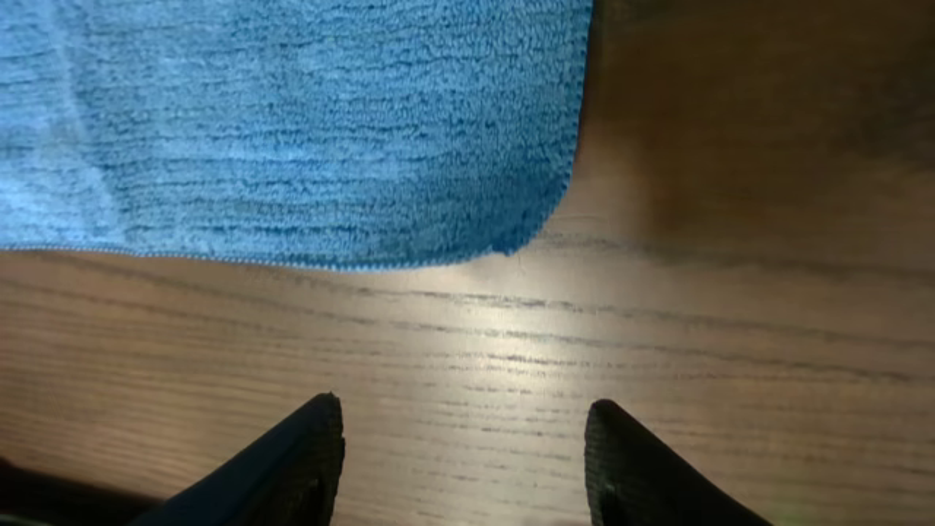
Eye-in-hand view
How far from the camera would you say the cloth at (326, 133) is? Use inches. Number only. 5
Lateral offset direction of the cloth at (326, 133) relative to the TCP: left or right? left
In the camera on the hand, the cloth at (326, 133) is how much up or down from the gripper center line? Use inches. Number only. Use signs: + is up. +2
